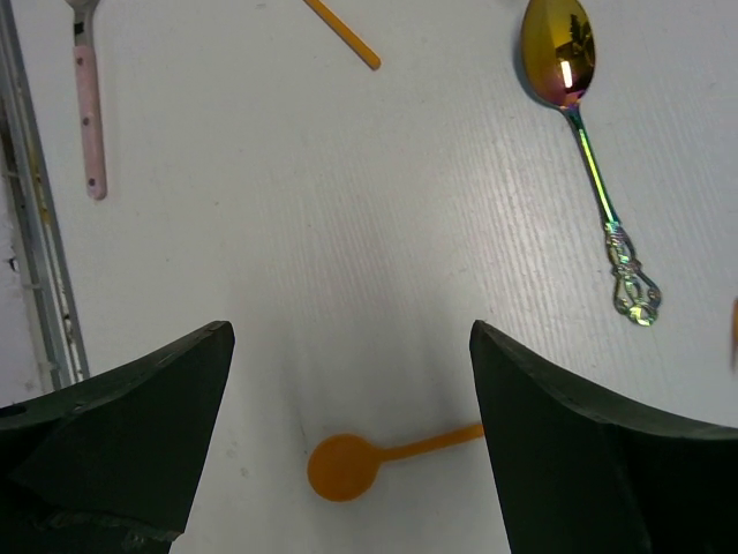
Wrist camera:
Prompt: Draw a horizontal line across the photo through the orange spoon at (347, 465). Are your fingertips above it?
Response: Yes.

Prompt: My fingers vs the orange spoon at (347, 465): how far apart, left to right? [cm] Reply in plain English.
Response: 0.8 centimeters left to line up with the orange spoon at (347, 465).

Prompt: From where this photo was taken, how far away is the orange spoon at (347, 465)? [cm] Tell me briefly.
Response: Looks like 29.1 centimeters.

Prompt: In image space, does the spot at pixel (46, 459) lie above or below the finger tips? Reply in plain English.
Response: In the frame, the spot at pixel (46, 459) is below the finger tips.

